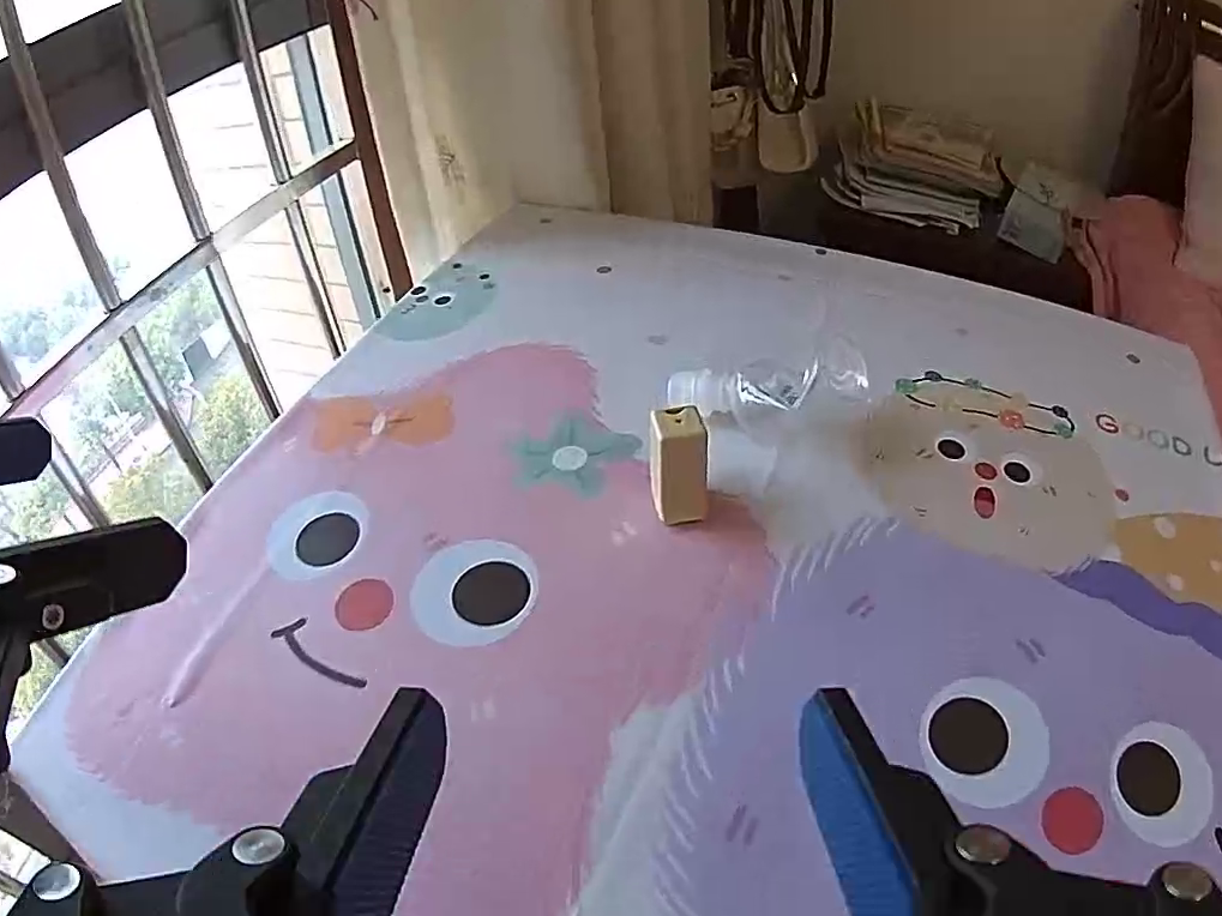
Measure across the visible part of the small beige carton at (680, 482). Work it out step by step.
Physical size ~ 6.6 cm
Edges: (677, 406), (682, 525)
Size in the image = sqrt((682 - 677)**2 + (525 - 406)**2) = 119 px
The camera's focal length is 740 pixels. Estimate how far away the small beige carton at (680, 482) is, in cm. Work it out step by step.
Depth = focal length * physical size / size in the image = 740 * 6.6 / 119 = 41.0 cm
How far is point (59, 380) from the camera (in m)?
0.489
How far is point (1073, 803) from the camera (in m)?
0.279
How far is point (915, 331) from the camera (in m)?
0.530
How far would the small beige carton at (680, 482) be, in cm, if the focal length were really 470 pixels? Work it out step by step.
Depth = focal length * physical size / size in the image = 470 * 6.6 / 119 = 26.1 cm
